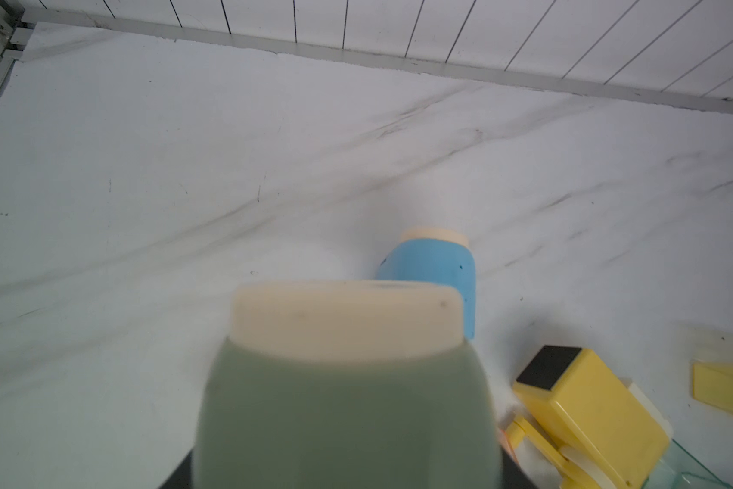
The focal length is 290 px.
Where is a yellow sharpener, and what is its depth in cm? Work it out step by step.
Pixel: (608, 436)
Endpoints: (552, 463), (622, 381)
Apparent span = sqrt((622 - 552)**2 + (463 - 381)**2) = 108 px
Real span ~ 7.4 cm
Distance = focal length * real span / apparent span = 290 * 7.4 / 108 = 19.9 cm
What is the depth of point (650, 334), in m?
0.26
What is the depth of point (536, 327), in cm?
25.7
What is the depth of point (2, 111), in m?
0.27
